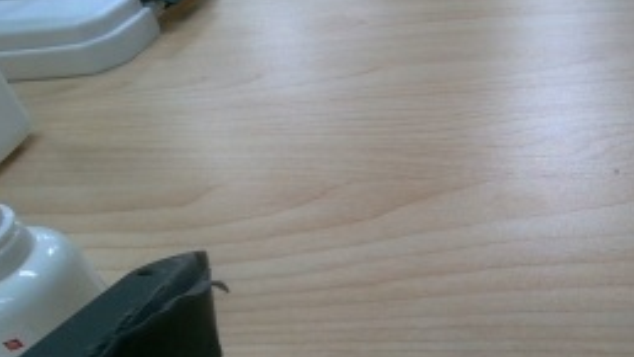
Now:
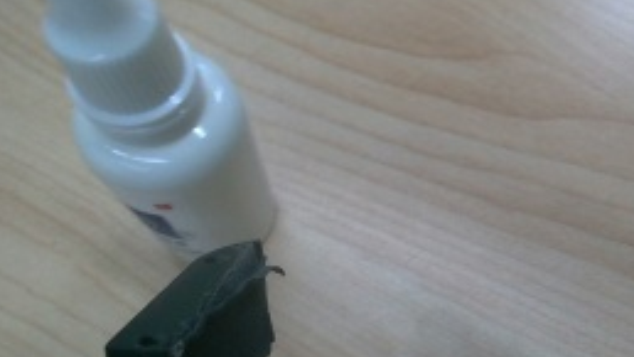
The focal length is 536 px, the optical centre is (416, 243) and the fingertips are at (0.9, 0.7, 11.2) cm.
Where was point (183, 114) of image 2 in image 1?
[6, 251]
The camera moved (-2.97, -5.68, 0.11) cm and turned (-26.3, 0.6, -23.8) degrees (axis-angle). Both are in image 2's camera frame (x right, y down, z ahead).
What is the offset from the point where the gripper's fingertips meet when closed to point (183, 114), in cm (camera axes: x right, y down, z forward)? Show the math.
Match in image 1: (6, 251)
Lens distortion: small
With the camera's turn undone = (6, 251) rotated by (26.3, -0.6, 23.8) degrees = (11, -222)
Shift in y = -222 - 114 = -336 px
Pixels from centre = -222 - 243 = -465 px
Depth = (focal length * move down - pixels from centre * move ahead) / shift = (536 * (-5.68) - (-465) * 0.11) / (-336) = (-3044.48 - (-51.15)) / (-336) = -2993.33 / (-336) = 8.9 cm
Right of the camera = (x - centre x) * depth / focal length = (183 - 416) * 8.9 / 536 = -3.9 cm
Down from the camera = (y - centre y) * depth / focal length = (114 - 243) * 8.9 / 536 = -2.1 cm
Offset = (right, down, depth) - fingertips = (-3.9, -2.1, 8.9) - (0.9, 0.7, 11.2) = (-4.8, -2.8, -2.3) cm
Is that point where the fingertips would close? no
